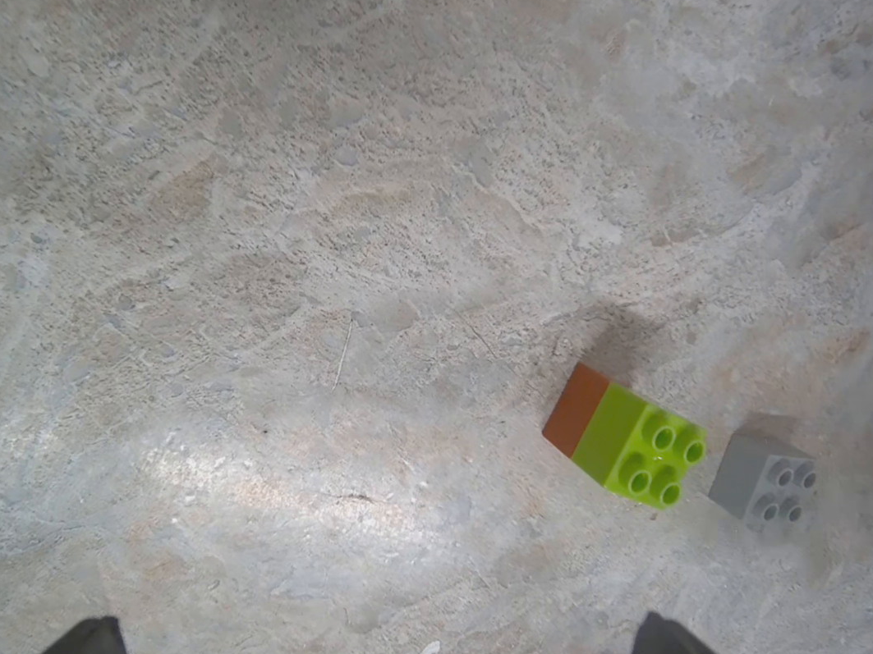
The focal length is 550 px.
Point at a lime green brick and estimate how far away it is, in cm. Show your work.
Location: (640, 448)
Opposite edges: (588, 424), (685, 474)
Span in the image = √((685 - 588)² + (474 - 424)²) = 109 px
Real span ≈ 3.7 cm
Depth = focal length · real span / span in the image = 550 · 3.7 / 109 = 18.7 cm
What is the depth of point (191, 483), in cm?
18.1
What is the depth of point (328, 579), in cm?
20.8
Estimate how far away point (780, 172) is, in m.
0.21
